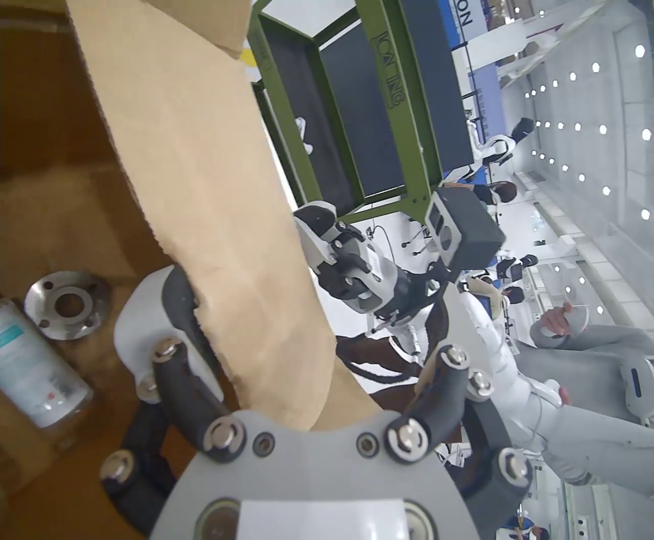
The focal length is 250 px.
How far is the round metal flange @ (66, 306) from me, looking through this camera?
7.2 in.
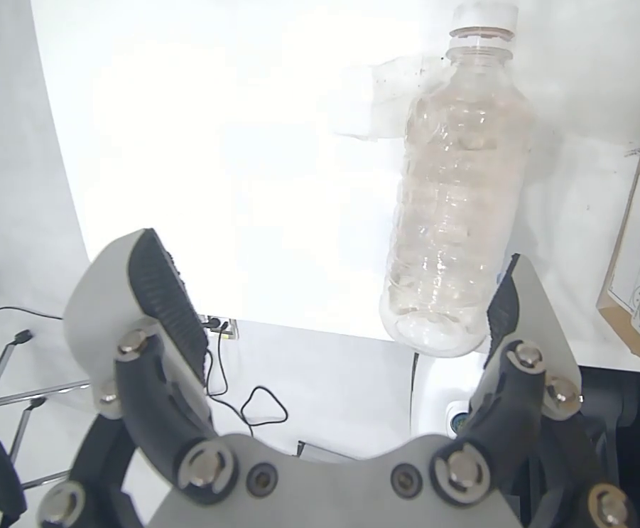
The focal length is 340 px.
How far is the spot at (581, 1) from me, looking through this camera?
6.0 in.
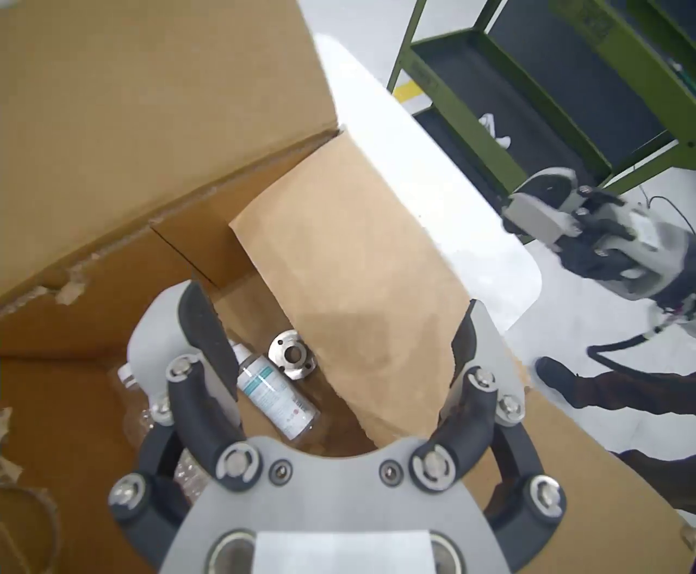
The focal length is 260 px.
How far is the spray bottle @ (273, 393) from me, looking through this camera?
10.1 in.
